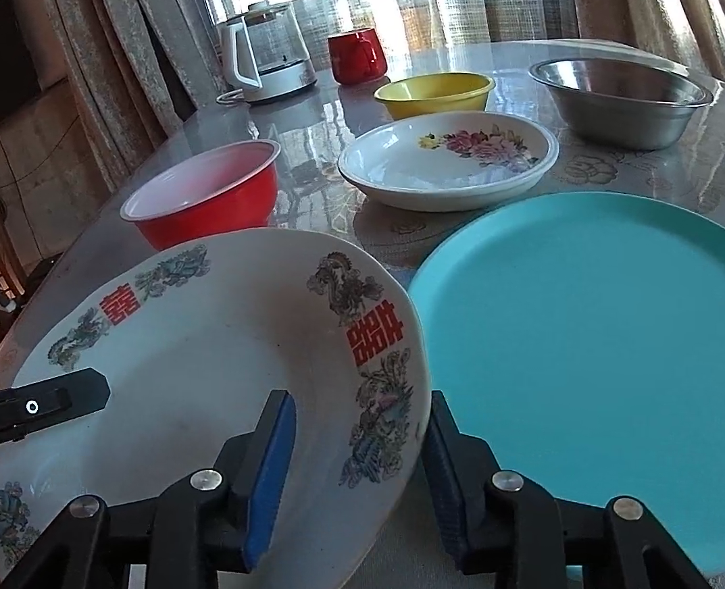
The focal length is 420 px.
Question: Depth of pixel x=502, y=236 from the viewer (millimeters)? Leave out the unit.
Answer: 208

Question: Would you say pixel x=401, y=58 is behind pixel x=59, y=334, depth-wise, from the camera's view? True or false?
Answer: True.

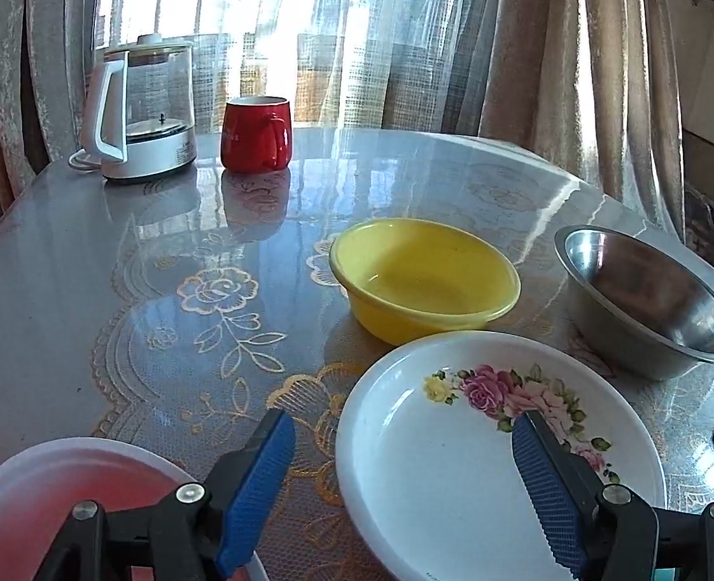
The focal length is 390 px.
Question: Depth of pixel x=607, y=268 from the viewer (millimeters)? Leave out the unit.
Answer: 274

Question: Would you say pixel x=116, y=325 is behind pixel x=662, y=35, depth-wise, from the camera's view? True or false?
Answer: False.

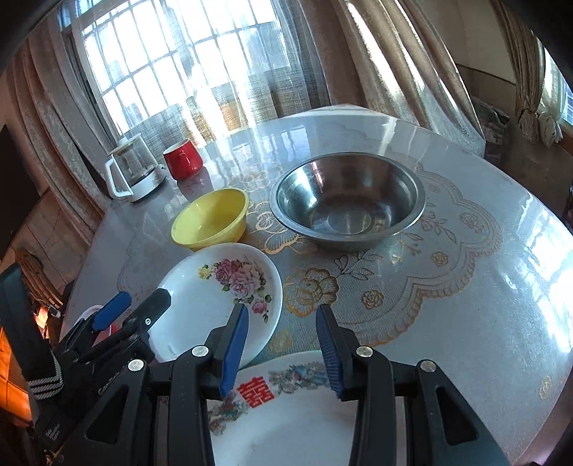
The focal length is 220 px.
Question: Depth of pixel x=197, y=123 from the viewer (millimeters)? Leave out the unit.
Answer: 862

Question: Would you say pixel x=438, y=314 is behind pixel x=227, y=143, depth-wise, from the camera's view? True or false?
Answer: False.

